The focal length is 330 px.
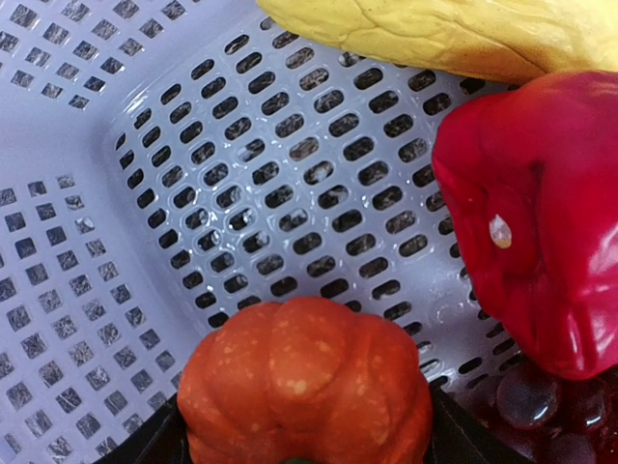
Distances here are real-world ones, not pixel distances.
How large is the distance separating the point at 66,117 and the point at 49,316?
0.251ft

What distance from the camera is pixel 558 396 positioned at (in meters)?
0.07

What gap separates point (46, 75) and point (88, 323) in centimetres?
8.9

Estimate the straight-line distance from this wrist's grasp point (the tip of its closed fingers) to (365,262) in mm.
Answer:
53

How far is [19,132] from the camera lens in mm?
89

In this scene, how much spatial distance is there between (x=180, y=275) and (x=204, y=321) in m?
0.02

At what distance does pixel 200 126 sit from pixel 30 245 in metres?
0.08

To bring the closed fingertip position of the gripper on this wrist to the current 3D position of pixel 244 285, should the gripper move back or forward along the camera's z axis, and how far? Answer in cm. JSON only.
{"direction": "forward", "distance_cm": 3.0}

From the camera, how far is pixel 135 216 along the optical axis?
0.409 feet

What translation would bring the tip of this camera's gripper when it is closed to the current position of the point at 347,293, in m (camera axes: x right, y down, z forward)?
(0.014, -0.033, 0.024)

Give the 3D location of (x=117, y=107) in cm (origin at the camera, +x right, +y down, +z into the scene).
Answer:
(-7.5, -5.1, 11.5)

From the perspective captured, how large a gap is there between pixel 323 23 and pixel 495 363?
0.445ft

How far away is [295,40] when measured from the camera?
10.3 cm

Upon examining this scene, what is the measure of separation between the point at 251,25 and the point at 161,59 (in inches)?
1.44

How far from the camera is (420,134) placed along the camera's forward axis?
103 mm

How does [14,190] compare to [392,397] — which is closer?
[392,397]

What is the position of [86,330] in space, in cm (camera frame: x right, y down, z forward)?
(-7.5, 3.4, 9.6)

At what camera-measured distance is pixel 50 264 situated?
0.09 meters

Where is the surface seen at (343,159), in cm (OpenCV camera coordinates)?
(1.4, -2.5, 10.9)

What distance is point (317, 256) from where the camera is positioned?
4.57 inches

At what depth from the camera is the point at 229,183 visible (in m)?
0.12

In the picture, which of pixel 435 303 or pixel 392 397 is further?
pixel 435 303

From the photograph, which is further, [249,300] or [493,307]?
[249,300]

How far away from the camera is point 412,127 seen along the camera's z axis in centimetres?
10.3

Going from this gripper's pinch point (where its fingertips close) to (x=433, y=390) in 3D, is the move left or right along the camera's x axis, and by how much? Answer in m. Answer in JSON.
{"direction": "right", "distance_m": 0.037}
